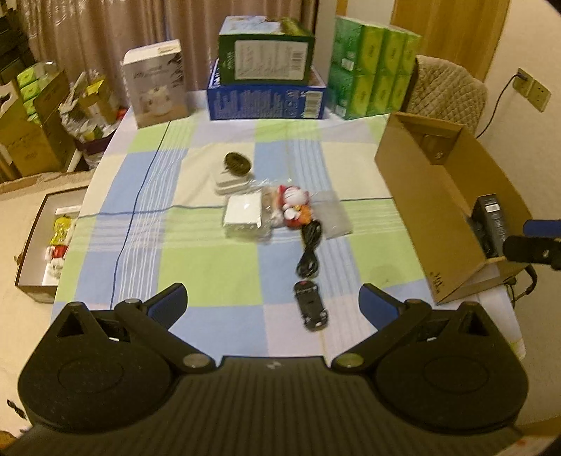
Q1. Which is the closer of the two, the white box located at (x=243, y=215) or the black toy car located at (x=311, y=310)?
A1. That's the black toy car.

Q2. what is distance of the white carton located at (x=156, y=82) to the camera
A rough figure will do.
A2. 48 cm from the camera.

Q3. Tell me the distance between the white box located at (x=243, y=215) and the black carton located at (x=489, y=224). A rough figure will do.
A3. It's about 42 cm.

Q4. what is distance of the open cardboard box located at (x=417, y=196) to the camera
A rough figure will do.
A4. The open cardboard box located at (x=417, y=196) sits about 38 cm away.

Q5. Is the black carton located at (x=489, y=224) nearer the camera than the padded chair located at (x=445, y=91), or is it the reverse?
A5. The black carton, by the look of it.

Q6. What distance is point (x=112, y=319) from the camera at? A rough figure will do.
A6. About 8 cm.

